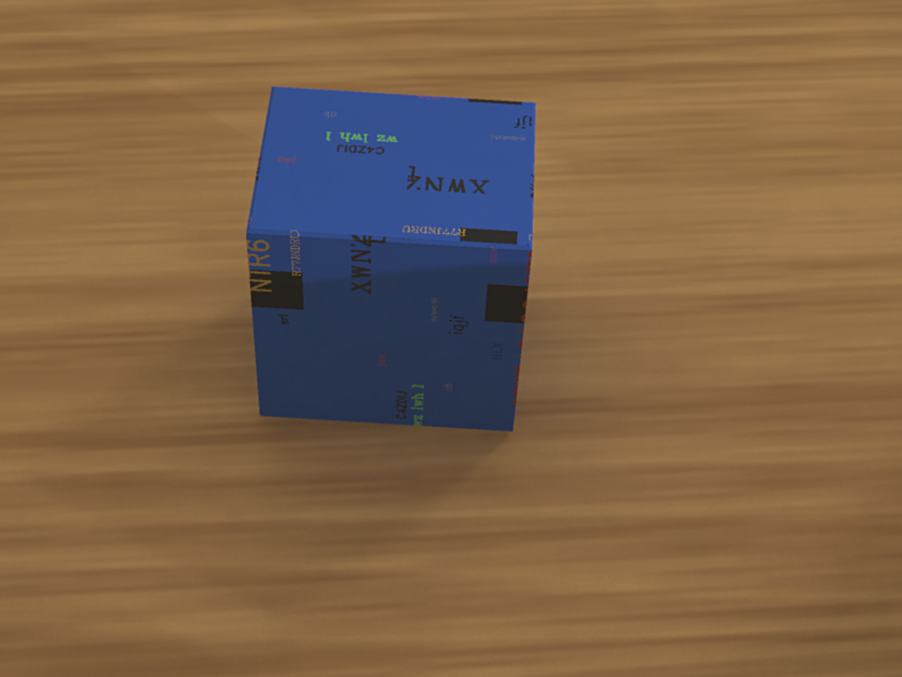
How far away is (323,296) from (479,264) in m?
0.04

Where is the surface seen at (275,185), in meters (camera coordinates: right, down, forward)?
(-0.039, -0.034, 0.388)

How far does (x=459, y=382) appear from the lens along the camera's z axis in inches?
16.31

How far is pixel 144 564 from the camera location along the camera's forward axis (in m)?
0.40

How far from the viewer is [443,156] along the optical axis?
39.6 cm

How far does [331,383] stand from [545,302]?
0.232 feet

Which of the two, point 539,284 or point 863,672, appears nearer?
point 863,672

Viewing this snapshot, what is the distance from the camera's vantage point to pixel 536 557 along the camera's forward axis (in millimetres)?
405

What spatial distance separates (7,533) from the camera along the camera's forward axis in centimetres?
40.4

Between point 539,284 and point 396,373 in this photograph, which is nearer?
point 396,373

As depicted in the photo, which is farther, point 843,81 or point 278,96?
point 843,81

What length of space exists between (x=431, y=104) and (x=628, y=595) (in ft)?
0.41

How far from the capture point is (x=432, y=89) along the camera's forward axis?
0.51 m

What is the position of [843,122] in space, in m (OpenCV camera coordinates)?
(0.116, -0.064, 0.508)

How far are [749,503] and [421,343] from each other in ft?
0.29

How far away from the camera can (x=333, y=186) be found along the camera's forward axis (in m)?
0.39

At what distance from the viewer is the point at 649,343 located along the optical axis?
0.45 m
